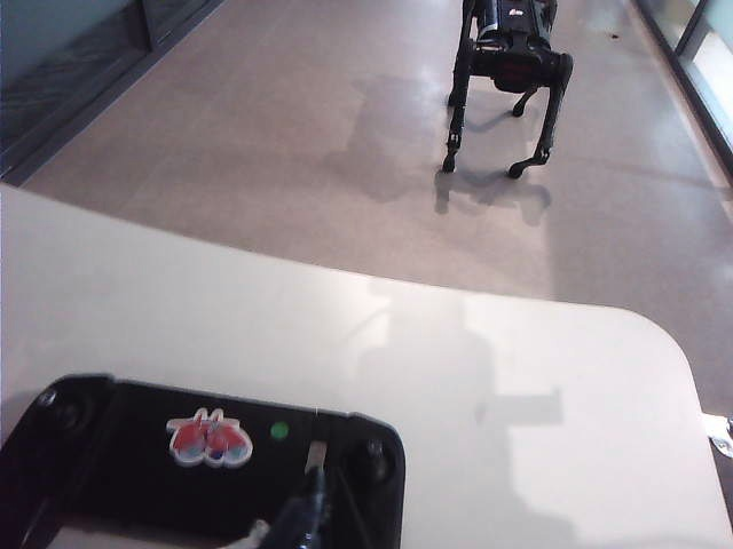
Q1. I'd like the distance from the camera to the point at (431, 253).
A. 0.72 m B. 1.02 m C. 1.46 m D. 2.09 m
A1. C. 1.46 m

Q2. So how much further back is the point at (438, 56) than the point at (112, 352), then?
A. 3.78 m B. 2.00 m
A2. B. 2.00 m

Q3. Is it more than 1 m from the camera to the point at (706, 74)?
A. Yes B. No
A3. A. Yes

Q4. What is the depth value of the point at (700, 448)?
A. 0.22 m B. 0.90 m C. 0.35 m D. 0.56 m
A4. C. 0.35 m

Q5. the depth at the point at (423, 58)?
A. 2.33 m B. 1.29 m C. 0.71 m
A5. A. 2.33 m

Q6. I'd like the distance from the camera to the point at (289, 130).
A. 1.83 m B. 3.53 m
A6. A. 1.83 m

